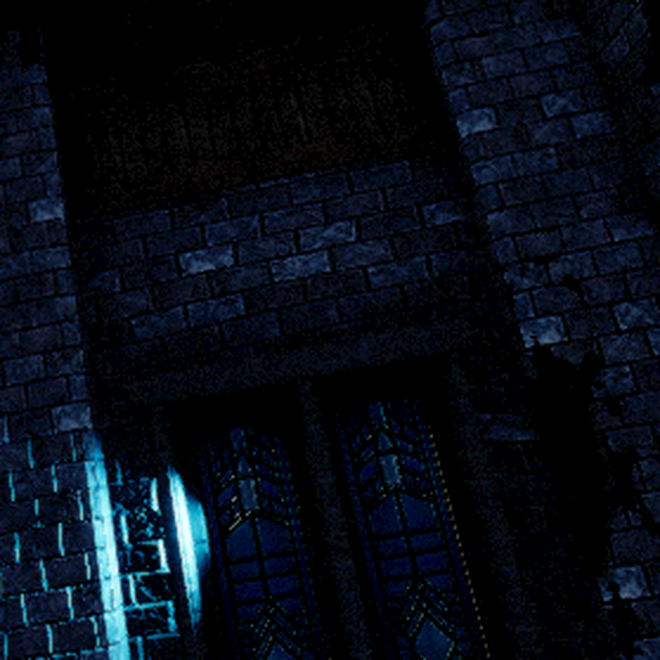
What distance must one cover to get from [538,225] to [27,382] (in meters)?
3.54

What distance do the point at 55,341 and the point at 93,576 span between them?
4.97ft

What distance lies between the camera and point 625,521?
197 inches

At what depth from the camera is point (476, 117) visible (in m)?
5.43

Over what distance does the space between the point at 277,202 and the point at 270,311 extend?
2.68 feet

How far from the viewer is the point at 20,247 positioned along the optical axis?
5023mm

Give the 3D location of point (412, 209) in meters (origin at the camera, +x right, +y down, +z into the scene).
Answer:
(0.55, -0.88, 5.57)

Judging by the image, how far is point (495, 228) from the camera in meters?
5.30

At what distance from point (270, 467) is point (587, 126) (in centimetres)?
317

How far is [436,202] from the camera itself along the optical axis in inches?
220

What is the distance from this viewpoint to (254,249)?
5.44 meters

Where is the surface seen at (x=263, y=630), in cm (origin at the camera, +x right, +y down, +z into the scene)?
(-49, 199, 529)

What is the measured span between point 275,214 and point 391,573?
2577 mm

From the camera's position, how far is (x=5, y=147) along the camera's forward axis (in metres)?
5.15

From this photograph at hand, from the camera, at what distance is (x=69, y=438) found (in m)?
4.81

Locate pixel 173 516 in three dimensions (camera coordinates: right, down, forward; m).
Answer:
(-1.04, 1.20, 4.94)

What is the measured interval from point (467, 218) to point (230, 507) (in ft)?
8.60

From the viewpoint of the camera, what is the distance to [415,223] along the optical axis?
555 centimetres
